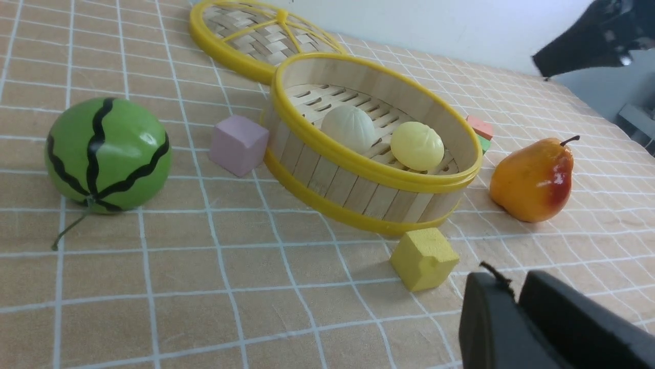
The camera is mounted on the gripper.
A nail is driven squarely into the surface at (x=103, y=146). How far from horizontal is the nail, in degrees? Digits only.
40
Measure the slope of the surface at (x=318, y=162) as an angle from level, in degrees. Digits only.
86
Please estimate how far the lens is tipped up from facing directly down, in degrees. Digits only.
56
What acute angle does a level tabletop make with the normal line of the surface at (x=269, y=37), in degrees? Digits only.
72
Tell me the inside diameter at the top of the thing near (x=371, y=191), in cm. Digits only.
21.6
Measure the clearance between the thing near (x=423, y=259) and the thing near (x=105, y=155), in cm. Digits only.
18.3
